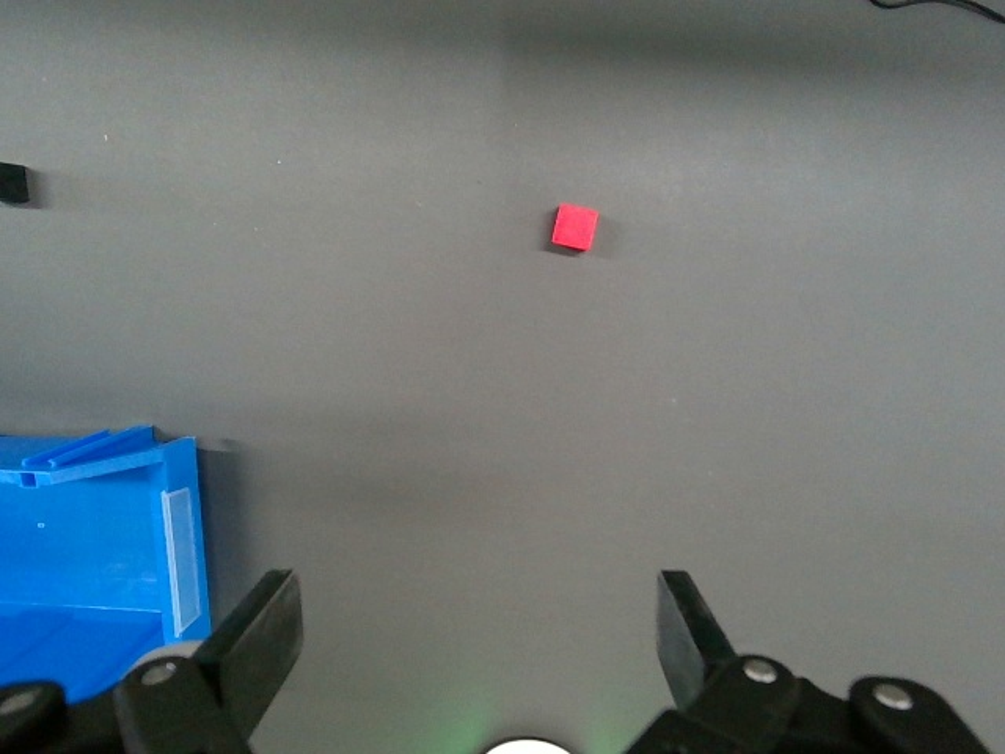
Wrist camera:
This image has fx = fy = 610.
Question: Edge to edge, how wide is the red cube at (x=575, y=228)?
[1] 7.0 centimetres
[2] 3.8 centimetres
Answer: [2] 3.8 centimetres

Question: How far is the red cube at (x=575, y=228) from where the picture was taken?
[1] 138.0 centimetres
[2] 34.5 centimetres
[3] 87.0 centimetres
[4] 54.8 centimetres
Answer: [4] 54.8 centimetres

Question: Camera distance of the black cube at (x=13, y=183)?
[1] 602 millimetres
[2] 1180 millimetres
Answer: [1] 602 millimetres

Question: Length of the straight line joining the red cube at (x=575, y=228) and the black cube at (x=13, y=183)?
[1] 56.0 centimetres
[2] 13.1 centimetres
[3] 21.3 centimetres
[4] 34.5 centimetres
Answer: [1] 56.0 centimetres

